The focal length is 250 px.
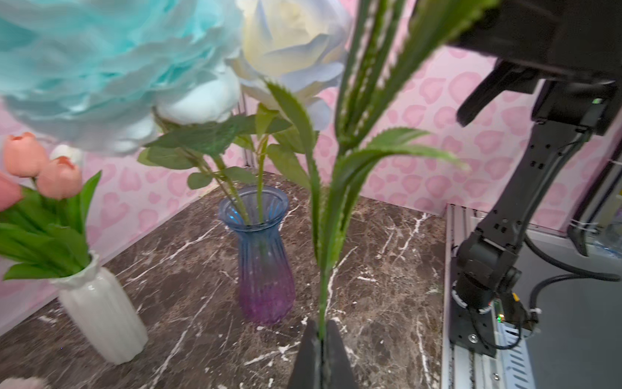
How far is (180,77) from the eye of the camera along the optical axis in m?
0.082

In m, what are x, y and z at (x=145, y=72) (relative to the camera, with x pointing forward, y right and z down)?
(0.074, -0.048, -0.033)

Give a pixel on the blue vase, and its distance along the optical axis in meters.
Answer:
[266,254], 0.395 meters

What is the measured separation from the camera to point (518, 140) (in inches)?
23.59

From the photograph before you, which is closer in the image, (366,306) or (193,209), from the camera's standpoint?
(366,306)

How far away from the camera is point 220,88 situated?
0.095 m

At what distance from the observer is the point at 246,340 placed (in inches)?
17.42

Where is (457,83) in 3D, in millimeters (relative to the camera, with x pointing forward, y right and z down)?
(599, 361, -256)

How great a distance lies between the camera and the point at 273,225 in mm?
357

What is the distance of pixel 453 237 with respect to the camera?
2.073 ft

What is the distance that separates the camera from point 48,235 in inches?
11.64

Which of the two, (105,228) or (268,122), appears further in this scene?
(105,228)

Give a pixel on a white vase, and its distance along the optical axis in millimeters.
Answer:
(103, 317), 364 millimeters

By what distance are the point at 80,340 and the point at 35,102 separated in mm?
561

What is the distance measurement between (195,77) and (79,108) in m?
0.033

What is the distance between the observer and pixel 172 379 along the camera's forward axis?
0.399 meters

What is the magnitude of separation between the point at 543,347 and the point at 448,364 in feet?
0.574

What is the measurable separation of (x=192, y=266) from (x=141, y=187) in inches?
10.25

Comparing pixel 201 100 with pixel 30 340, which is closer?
pixel 201 100
